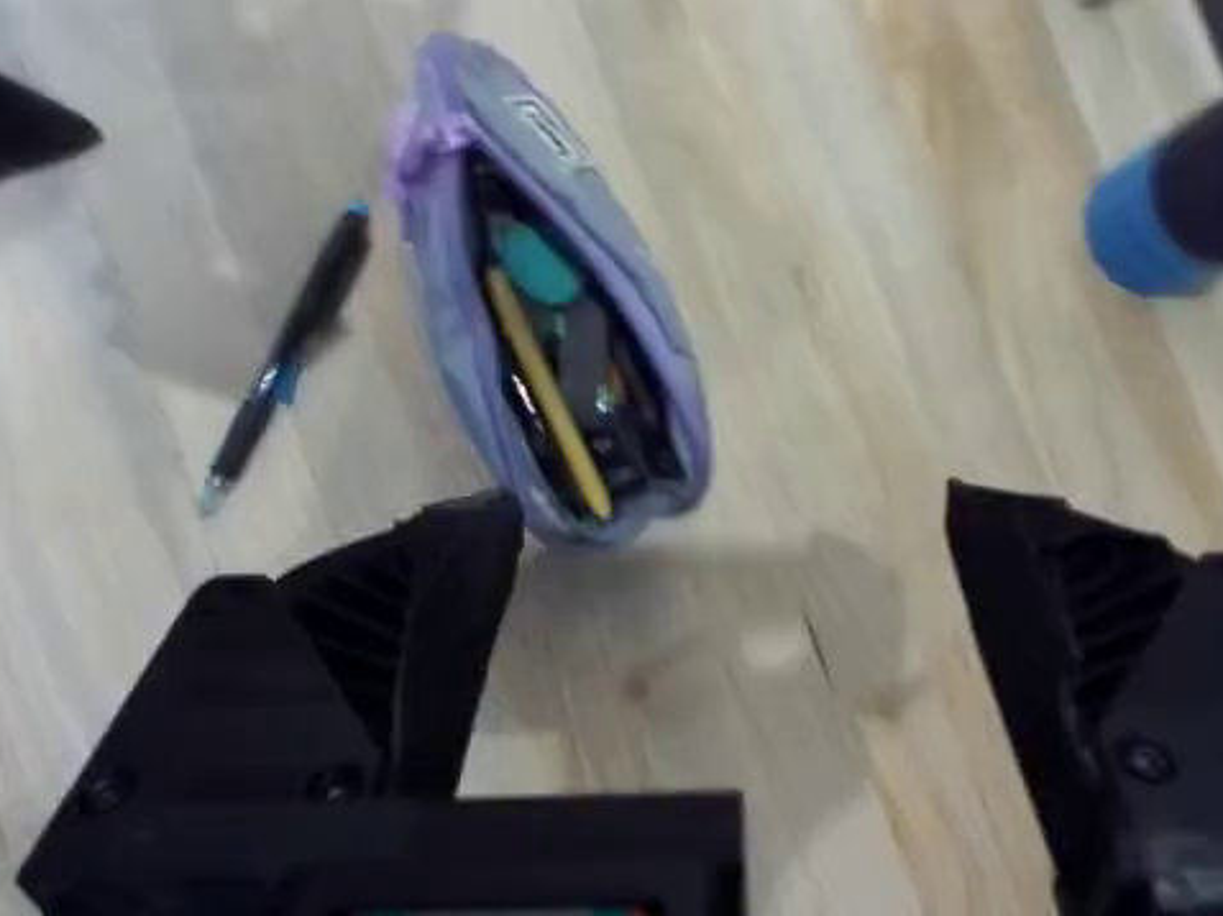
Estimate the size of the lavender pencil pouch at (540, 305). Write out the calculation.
Physical size ≈ 19.8 cm
Opposite edges: (418, 61), (649, 524)
Size in the image = √((649 − 418)² + (524 − 61)²) = 517 px
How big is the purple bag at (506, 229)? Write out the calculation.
Physical size ≈ 20.3 cm
Opposite edges: (422, 49), (645, 527)
Size in the image = √((645 − 422)² + (527 − 49)²) = 527 px
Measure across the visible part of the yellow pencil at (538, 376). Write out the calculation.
Physical size ≈ 11.3 cm
Opposite edges: (489, 270), (606, 520)
Size in the image = √((606 − 489)² + (520 − 270)²) = 276 px
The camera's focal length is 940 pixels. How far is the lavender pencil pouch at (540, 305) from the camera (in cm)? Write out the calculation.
Distance = focal length × physical size ÷ size in the image = 940 × 19.8 ÷ 517 = 36.0 cm
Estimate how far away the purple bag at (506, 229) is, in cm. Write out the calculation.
Distance = focal length × physical size ÷ size in the image = 940 × 20.3 ÷ 527 = 36.2 cm
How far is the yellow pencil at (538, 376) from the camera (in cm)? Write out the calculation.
Distance = focal length × physical size ÷ size in the image = 940 × 11.3 ÷ 276 = 38.5 cm
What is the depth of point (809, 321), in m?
0.450
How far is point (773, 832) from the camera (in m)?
0.425
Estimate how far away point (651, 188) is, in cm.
44.3
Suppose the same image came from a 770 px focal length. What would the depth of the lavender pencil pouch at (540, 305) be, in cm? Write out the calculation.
Distance = focal length × physical size ÷ size in the image = 770 × 19.8 ÷ 517 = 29.5 cm
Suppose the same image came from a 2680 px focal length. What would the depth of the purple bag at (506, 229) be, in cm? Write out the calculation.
Distance = focal length × physical size ÷ size in the image = 2680 × 20.3 ÷ 527 = 103.2 cm
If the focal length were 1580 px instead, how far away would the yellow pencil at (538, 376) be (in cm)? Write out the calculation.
Distance = focal length × physical size ÷ size in the image = 1580 × 11.3 ÷ 276 = 64.7 cm
